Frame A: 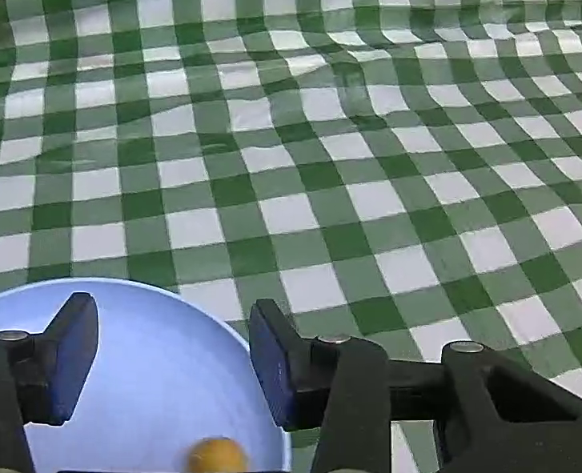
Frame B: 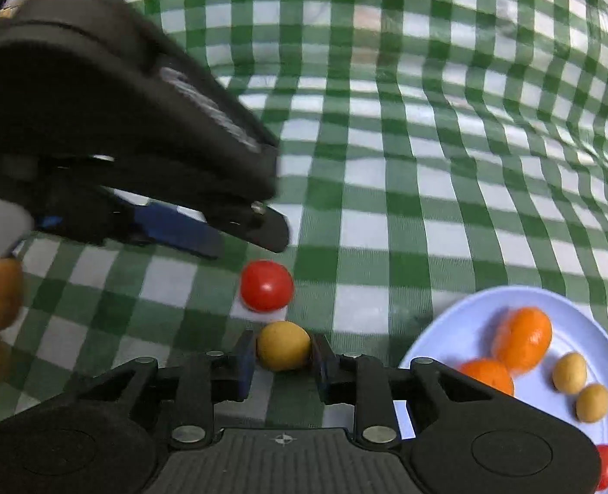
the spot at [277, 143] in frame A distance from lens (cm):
45.3
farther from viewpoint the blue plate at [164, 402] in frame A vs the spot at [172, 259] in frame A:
spot at [172, 259] in frame A
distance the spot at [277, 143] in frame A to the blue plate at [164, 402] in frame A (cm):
23.0
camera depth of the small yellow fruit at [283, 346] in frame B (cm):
13.4
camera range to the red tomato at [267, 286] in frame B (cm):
17.9
